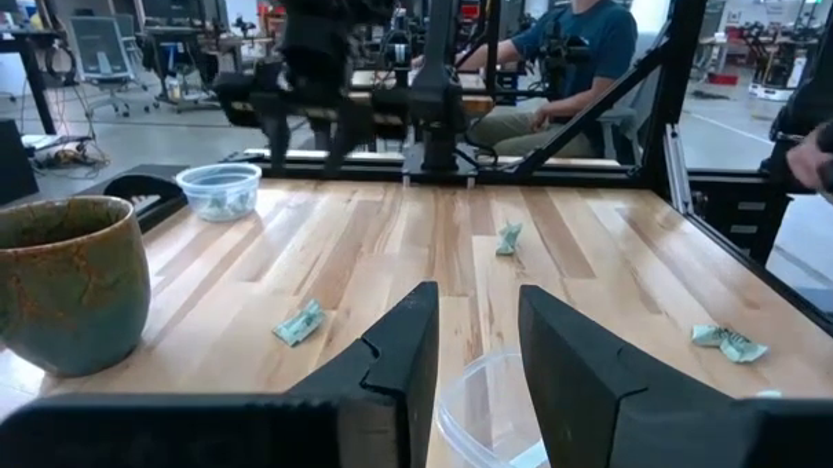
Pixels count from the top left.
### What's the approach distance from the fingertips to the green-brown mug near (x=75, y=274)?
Something like 0.161 m.

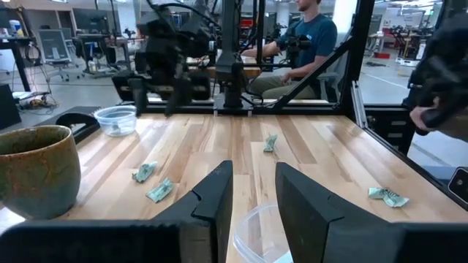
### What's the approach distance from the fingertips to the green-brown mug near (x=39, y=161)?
Something like 0.158 m.

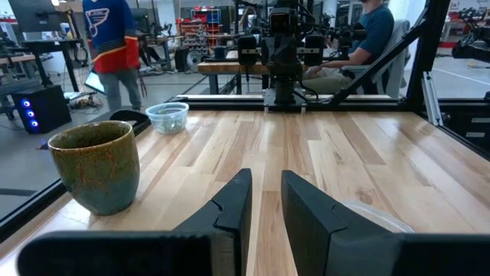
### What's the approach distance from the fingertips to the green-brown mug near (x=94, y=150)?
Something like 0.170 m.

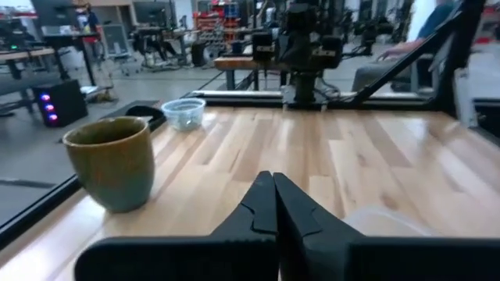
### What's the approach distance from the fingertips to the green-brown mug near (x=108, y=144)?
Something like 0.170 m.

